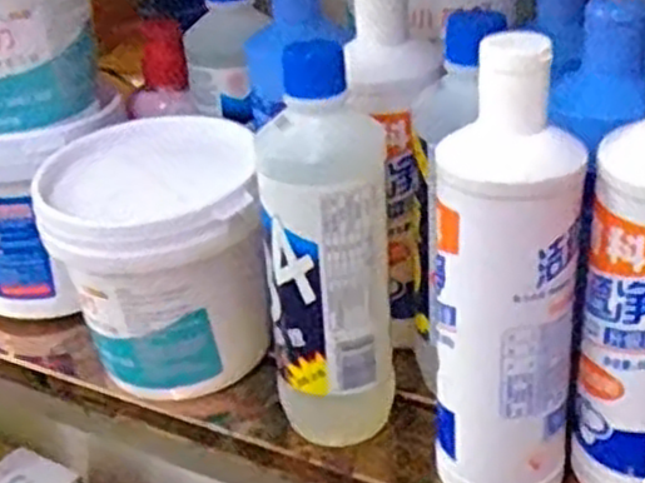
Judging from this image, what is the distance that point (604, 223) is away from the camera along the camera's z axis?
1.216 ft

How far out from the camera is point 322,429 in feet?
1.568

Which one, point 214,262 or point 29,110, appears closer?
point 214,262

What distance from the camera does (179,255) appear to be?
0.466 meters

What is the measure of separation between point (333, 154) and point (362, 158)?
0.050 ft

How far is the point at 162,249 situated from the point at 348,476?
149 millimetres

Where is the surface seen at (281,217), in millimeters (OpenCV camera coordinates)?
(-19, -11, 429)

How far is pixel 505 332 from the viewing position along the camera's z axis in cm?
38.7

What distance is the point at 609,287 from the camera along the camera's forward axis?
382mm

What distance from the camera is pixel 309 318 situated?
44.6 cm

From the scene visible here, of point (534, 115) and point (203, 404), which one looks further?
point (203, 404)

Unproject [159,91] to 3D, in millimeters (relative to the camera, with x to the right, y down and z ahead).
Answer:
(-109, -100, 617)

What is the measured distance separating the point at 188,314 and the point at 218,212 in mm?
64

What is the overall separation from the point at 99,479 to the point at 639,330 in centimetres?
82.1

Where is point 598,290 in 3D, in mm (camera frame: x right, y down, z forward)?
(116, 21, 385)

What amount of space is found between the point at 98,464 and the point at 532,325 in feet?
2.568

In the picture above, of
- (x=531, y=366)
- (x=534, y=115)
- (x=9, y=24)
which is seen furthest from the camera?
(x=9, y=24)

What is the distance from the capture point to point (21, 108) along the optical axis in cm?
53.6

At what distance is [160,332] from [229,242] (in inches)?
2.61

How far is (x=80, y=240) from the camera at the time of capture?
1.525 feet

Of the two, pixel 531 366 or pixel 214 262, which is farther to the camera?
pixel 214 262

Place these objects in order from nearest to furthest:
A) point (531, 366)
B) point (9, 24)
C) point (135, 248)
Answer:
point (531, 366), point (135, 248), point (9, 24)

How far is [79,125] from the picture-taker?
55.5cm
